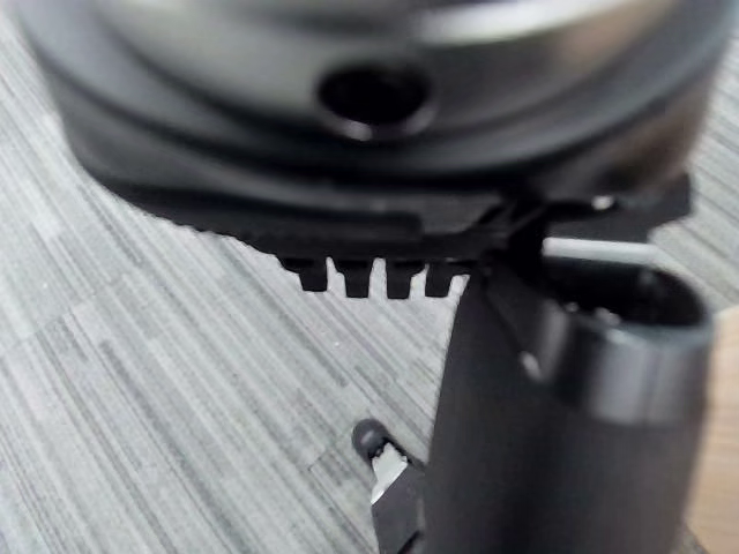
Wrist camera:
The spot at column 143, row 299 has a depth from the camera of 0.592m.
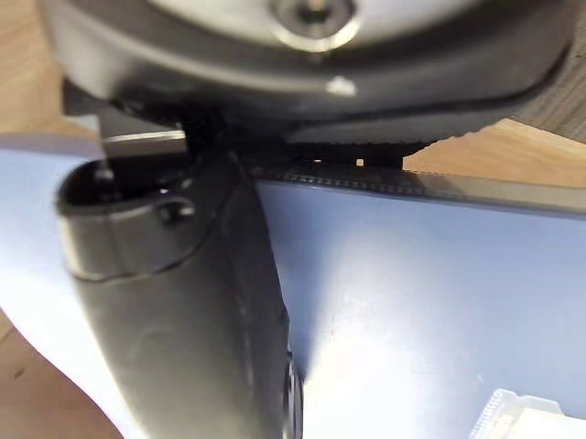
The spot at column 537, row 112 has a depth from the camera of 0.603m.
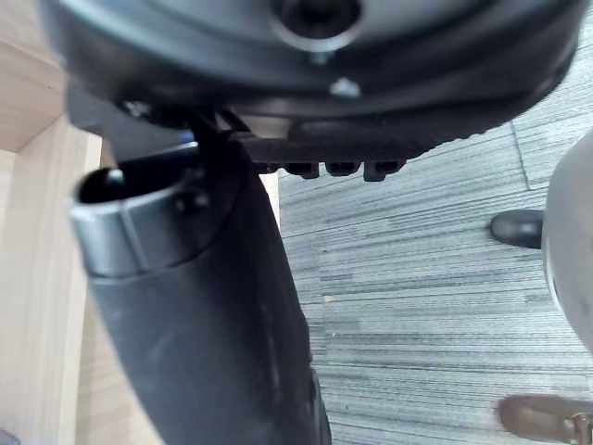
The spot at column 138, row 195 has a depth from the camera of 0.049m.
